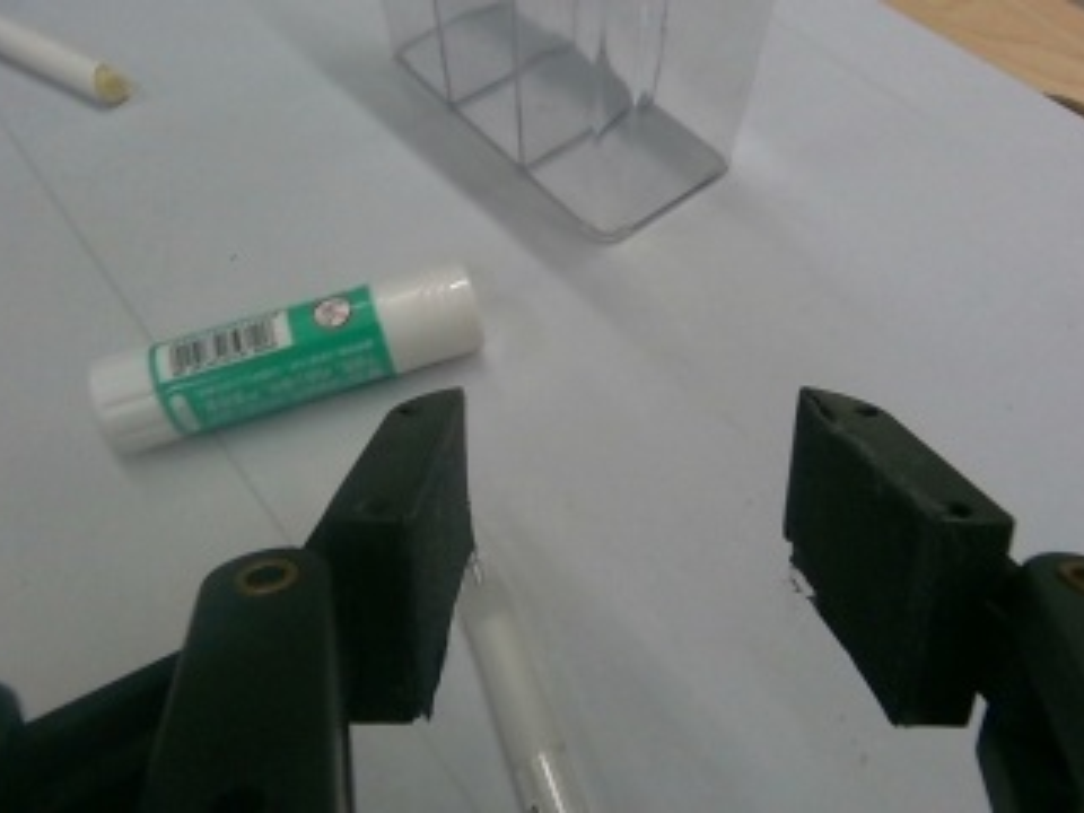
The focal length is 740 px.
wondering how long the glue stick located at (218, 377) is roughly 3.8 in
